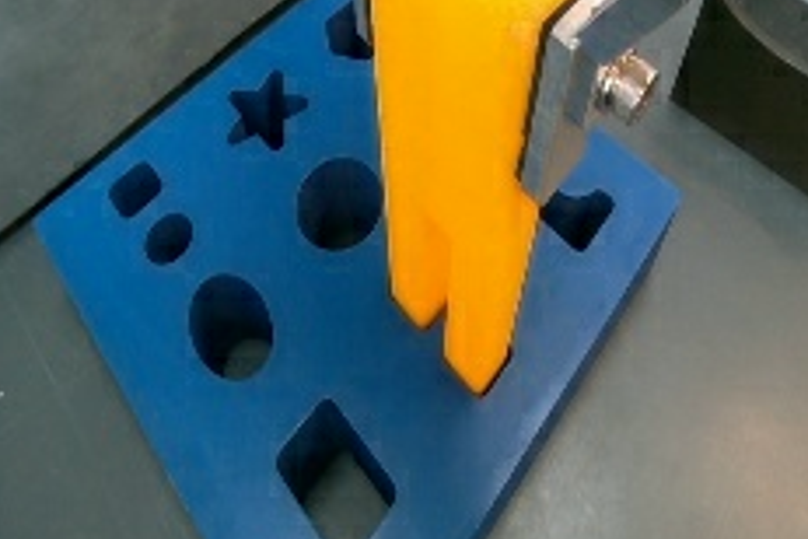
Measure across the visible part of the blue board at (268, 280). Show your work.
Real size ~ 23.3 cm
Opposite edges: (94, 171), (533, 446)
Size in pixels = sqrt((533 - 94)**2 + (446 - 171)**2) = 518 px
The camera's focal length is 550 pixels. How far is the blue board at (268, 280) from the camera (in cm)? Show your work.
Depth = focal length * real size / size in pixels = 550 * 23.3 / 518 = 24.7 cm
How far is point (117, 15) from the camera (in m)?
0.348
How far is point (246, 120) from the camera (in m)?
0.312
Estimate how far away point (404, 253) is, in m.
0.211
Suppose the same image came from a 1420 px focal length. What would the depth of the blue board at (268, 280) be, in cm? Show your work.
Depth = focal length * real size / size in pixels = 1420 * 23.3 / 518 = 63.9 cm
